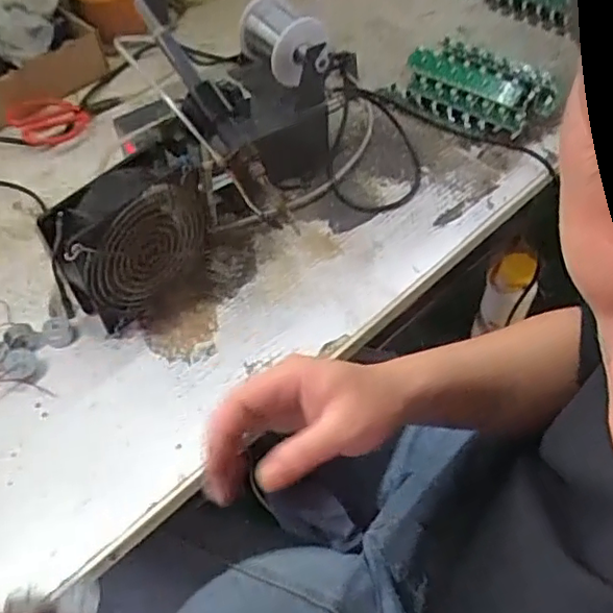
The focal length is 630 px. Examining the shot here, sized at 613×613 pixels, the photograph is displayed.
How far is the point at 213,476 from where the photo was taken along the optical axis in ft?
1.22

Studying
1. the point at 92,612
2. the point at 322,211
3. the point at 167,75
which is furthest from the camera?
the point at 167,75

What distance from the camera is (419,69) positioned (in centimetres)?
69.5

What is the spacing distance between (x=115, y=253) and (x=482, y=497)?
0.34 metres

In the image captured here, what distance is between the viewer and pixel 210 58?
0.74 meters

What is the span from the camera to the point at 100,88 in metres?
0.72

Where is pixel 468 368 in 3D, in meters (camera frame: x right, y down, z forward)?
(0.116, 0.044, 0.450)

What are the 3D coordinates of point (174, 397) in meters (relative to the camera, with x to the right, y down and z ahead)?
(-0.105, 0.072, 0.500)

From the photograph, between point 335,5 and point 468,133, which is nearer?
point 468,133

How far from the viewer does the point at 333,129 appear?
2.164ft

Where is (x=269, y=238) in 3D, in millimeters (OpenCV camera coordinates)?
(-35, -64, 594)

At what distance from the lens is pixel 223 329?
535 millimetres

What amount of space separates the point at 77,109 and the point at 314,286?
35.2 centimetres

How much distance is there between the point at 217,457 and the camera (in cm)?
37.1

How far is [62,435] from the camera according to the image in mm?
479

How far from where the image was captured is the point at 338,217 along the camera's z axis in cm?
60.2

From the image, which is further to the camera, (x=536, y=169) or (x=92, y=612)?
(x=536, y=169)

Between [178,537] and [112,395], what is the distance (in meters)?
0.13

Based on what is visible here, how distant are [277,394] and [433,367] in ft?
0.39

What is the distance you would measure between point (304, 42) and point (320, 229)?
0.17m

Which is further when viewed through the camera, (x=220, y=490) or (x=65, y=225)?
(x=65, y=225)

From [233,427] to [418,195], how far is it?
1.117 feet

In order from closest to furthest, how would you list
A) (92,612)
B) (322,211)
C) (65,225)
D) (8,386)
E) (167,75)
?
(92,612)
(65,225)
(8,386)
(322,211)
(167,75)
